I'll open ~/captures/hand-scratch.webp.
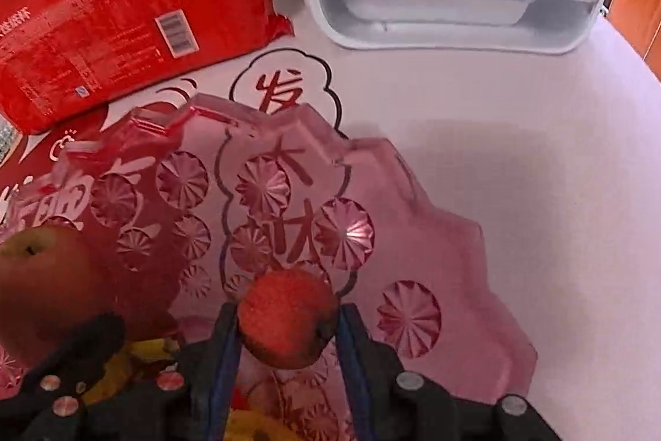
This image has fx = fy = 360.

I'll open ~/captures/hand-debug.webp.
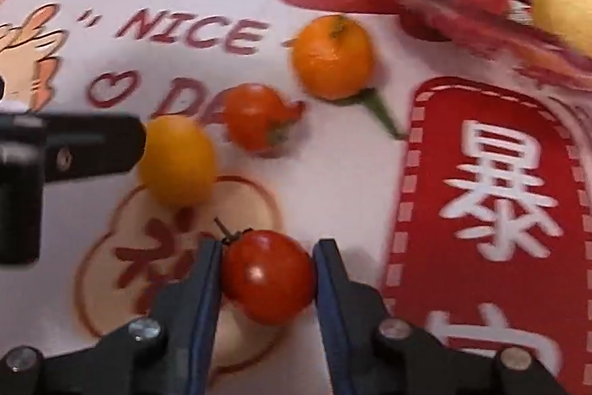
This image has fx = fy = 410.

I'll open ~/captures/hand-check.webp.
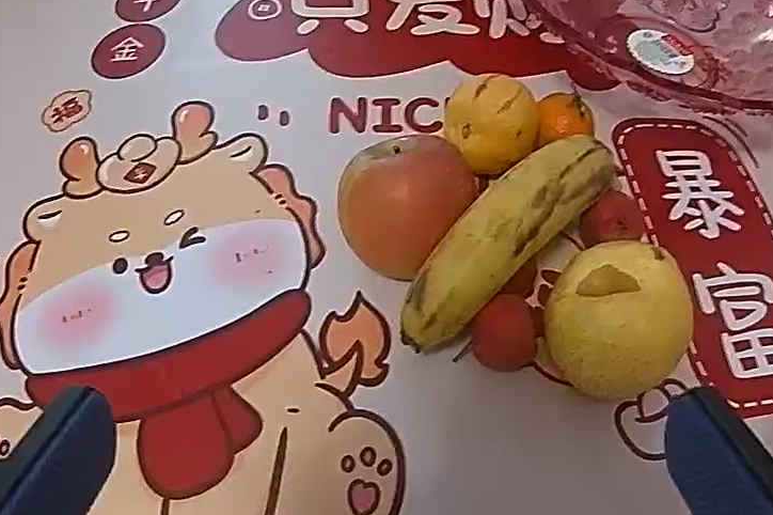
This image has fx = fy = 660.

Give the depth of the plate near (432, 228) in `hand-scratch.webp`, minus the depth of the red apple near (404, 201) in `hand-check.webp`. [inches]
-7.1 inches
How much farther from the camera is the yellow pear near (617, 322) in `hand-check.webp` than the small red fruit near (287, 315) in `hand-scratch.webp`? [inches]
6.0 inches
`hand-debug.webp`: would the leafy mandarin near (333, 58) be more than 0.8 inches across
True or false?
true
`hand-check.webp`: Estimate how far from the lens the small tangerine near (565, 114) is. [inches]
14.3 inches
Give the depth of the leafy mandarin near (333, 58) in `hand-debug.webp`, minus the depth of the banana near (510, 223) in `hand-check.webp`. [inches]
-4.4 inches
